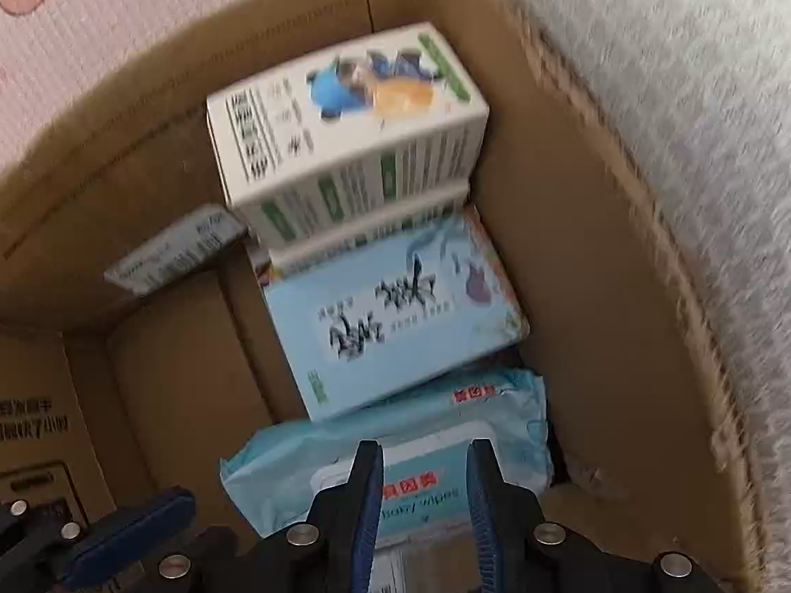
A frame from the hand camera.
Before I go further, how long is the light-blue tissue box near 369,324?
0.103 meters
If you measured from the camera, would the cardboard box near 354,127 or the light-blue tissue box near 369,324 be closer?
the cardboard box
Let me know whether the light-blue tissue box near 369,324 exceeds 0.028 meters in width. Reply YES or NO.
YES
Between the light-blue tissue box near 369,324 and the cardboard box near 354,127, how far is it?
0.083 meters
